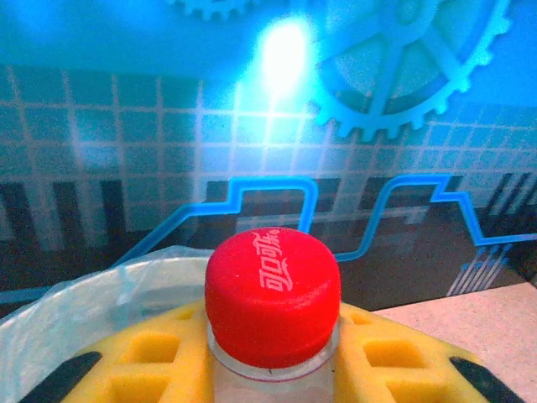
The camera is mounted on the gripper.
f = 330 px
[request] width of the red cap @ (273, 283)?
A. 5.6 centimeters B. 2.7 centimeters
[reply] B.
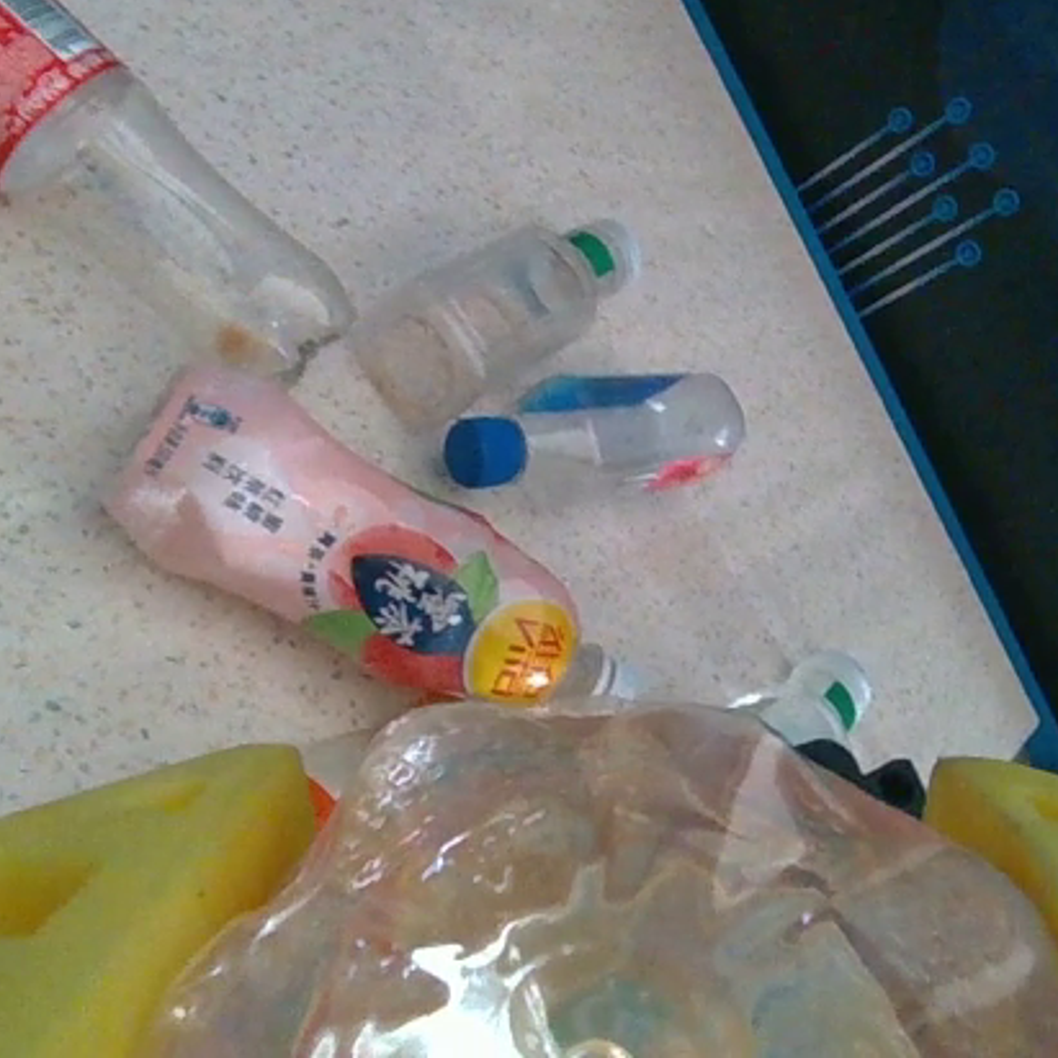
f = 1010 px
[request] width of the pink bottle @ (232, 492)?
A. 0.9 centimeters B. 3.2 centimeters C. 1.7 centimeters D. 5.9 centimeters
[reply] D.
